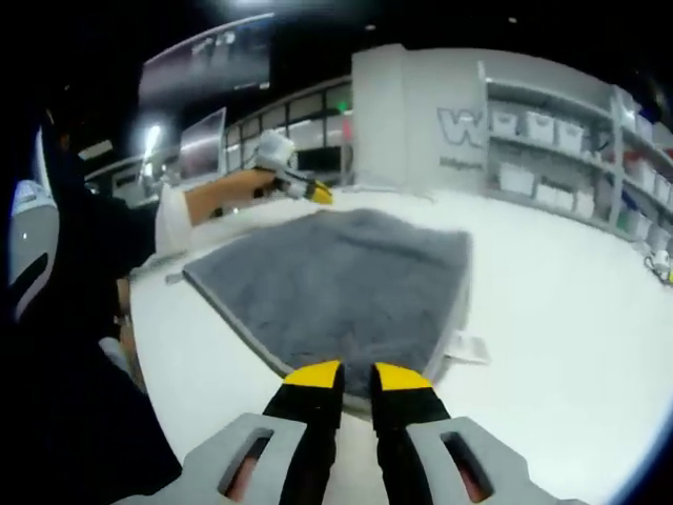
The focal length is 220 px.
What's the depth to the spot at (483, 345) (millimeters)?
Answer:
about 152 mm
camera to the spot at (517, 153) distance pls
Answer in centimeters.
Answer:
about 196.6 cm
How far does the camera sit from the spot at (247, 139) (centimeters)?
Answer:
about 484.9 cm
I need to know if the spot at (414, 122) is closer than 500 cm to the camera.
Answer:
yep
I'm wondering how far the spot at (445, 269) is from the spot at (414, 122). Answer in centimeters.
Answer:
about 310.2 cm
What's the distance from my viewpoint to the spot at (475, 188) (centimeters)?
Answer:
about 249.3 cm
